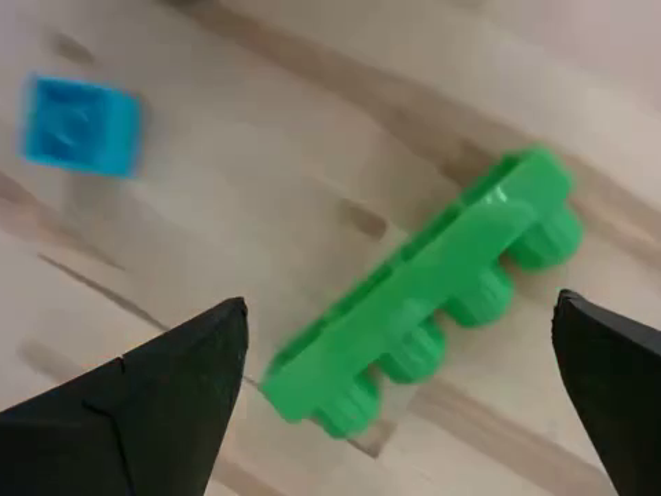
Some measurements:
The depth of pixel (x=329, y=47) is 0.19 m.
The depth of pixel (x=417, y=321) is 0.15 m.
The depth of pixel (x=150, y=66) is 0.20 m.
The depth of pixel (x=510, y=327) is 0.18 m.
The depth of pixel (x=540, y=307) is 0.18 m.
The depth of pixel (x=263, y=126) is 0.19 m.
